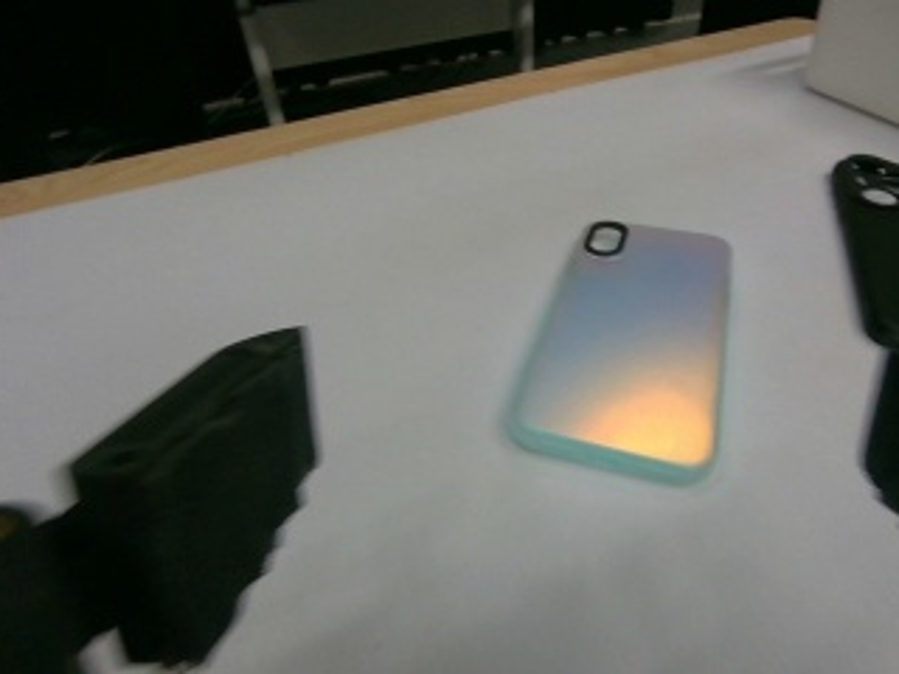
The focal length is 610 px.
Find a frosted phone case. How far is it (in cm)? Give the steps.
Pixel: (613, 411)
Edges: (540, 337), (721, 363)
Size in pixels = sqrt((721 - 540)**2 + (363 - 337)**2) = 183 px
Actual size ~ 7.3 cm
Distance = focal length * actual size / size in pixels = 610 * 7.3 / 183 = 24.3 cm
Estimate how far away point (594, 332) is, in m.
0.254
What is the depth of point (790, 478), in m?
0.209
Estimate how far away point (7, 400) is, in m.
0.231
